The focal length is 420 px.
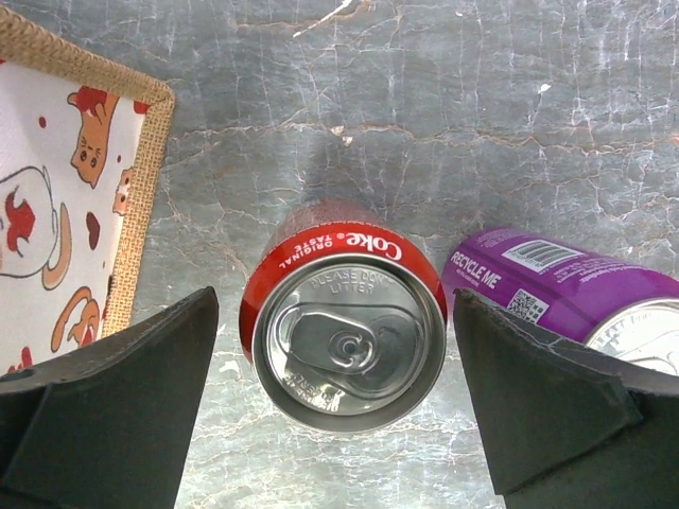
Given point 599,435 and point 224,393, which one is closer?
point 599,435

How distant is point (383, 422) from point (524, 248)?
9.9 cm

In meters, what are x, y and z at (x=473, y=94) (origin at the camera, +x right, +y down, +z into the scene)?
(0.069, -0.083, 0.213)

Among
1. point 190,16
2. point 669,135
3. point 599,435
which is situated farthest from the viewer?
point 669,135

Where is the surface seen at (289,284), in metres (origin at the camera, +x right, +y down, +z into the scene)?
(-0.014, 0.008, 0.112)

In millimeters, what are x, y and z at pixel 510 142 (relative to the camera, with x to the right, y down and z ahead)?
(91, -60, 219)

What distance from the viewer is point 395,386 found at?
0.12m

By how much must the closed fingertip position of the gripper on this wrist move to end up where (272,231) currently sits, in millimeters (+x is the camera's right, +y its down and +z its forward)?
(-34, -30, 71)

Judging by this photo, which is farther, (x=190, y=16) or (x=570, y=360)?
(x=190, y=16)

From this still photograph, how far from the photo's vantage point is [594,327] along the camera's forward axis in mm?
121

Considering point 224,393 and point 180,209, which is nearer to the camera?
point 180,209

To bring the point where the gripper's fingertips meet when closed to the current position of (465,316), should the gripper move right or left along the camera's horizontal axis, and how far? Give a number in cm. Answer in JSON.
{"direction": "right", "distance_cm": 4.4}

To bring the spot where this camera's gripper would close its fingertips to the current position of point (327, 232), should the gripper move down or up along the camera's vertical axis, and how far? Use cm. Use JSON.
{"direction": "up", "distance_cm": 2.3}

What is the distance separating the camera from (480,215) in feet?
0.74

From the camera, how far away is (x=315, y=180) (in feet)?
0.71

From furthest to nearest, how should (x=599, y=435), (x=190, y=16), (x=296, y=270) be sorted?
1. (x=190, y=16)
2. (x=296, y=270)
3. (x=599, y=435)

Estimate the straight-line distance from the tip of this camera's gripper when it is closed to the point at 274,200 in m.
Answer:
0.09

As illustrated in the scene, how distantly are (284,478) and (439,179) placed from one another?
0.658 feet

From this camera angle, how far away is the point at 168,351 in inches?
4.19

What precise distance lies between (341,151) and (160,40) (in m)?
0.10

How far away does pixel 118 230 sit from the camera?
20.2cm

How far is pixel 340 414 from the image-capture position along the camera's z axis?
12.1cm

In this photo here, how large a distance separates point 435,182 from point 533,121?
0.06 meters

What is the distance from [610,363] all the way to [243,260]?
6.92 inches

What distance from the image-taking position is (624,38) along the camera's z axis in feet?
0.69

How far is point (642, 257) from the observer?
0.784 ft

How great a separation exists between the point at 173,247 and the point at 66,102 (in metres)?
0.10
